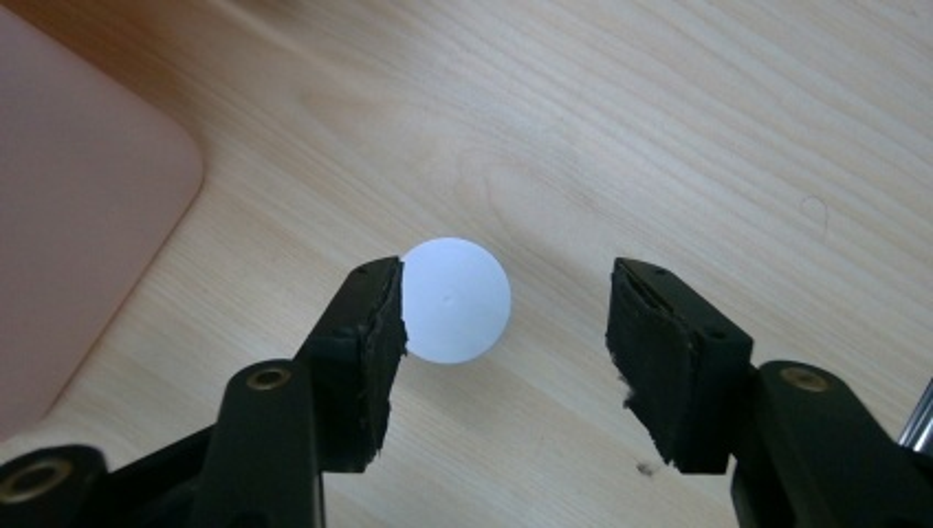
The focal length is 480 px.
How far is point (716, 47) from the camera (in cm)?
21.4
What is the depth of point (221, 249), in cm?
20.4
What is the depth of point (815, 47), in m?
0.215
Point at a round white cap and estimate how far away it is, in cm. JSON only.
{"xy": [454, 300], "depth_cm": 15.0}
